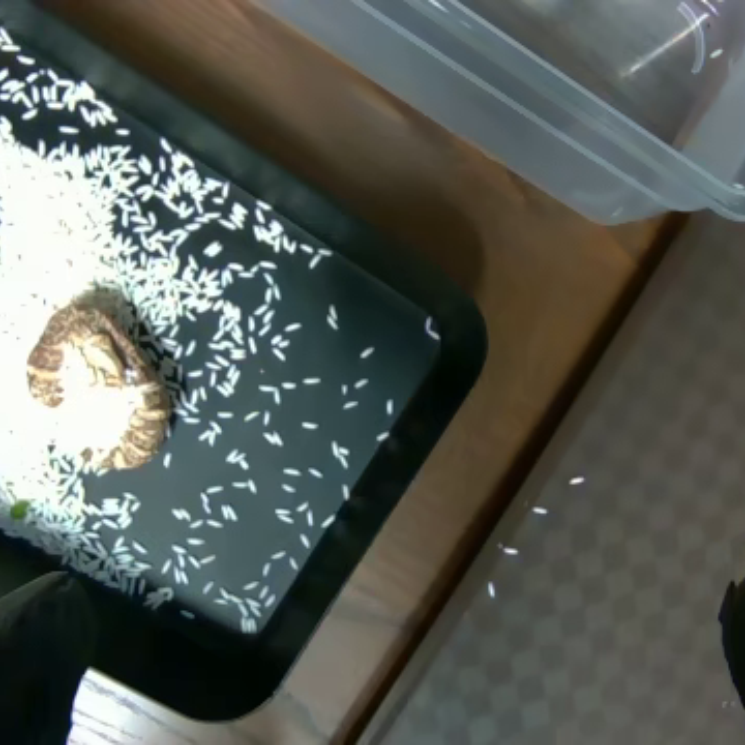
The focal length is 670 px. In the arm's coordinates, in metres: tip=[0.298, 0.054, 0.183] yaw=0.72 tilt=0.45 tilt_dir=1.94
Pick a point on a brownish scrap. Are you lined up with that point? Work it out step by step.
Brownish scrap: pixel (102, 377)
Going straight down, the gripper lands at: (334, 438)
Offset right in the picture: about -0.086 m
Offset up in the picture: about 0.026 m
Picture right, in the arm's axes = (cos(yaw), sin(yaw)) = (cos(0.72), sin(0.72)) = (0.752, 0.659)
Picture up, in the arm's axes = (-sin(yaw), cos(yaw)) = (-0.659, 0.752)
Move = offset right * picture right + offset up * picture up = -0.086 * (0.752, 0.659) + 0.026 * (-0.659, 0.752) = (-0.082, -0.037) m
New position = tip + move = (0.298, 0.054) + (-0.082, -0.037) = (0.216, 0.017) m
Length of the move = sqrt((-0.082)^2 + (-0.037)^2) = 0.090 m
Lined up (within 0.02 m)? 0.090 >= 0.02, so no
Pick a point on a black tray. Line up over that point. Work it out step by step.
Black tray: pixel (365, 448)
Going straight down, the gripper lands at: (334, 438)
Offset right in the picture: about 0.012 m
Offset up in the picture: about -0.004 m
Picture right, in the arm's axes = (cos(yaw), sin(yaw)) = (cos(0.72), sin(0.72)) = (0.752, 0.659)
Picture up, in the arm's axes = (-sin(yaw), cos(yaw)) = (-0.659, 0.752)
Move = offset right * picture right + offset up * picture up = 0.012 * (0.752, 0.659) + (-0.004) * (-0.659, 0.752) = (0.012, 0.005) m
New position = tip + move = (0.298, 0.054) + (0.012, 0.005) = (0.310, 0.059) m
Length of the move = sqrt(0.012^2 + 0.005^2) = 0.013 m
Already lined up (within 0.02 m)? 0.013 < 0.02, so yes
